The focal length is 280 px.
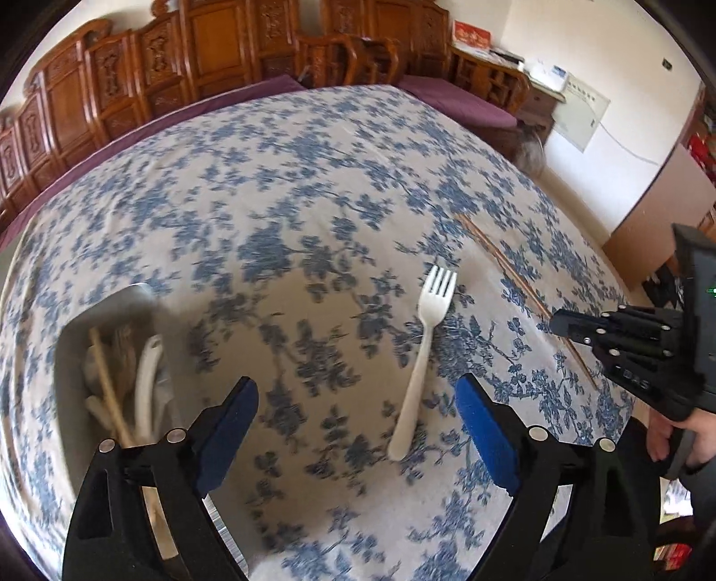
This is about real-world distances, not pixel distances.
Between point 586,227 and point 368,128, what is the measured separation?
5.306 feet

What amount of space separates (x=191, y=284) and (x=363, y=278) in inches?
6.05

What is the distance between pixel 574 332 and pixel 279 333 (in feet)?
0.760

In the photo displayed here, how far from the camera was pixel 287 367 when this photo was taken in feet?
0.618

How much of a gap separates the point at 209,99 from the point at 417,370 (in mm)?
1159

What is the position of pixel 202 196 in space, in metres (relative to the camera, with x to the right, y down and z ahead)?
(-0.183, -0.128, 0.271)

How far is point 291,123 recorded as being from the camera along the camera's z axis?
375mm

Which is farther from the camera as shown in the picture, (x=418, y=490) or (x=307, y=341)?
(x=307, y=341)

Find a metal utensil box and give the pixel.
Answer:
(108,340)

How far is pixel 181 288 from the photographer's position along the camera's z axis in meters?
0.210

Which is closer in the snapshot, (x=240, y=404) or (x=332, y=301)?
(x=240, y=404)

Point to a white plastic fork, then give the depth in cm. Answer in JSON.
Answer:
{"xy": [425, 353], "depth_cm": 19.5}

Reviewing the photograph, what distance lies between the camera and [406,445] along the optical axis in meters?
0.161

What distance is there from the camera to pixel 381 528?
0.137m

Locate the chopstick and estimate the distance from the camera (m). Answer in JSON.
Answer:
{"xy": [512, 270], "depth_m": 0.254}

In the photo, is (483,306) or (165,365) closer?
(165,365)

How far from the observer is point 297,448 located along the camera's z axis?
0.161 m

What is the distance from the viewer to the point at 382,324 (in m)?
0.211

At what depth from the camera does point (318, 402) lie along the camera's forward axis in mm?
178

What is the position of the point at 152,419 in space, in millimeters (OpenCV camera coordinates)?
(-140, 79, 137)
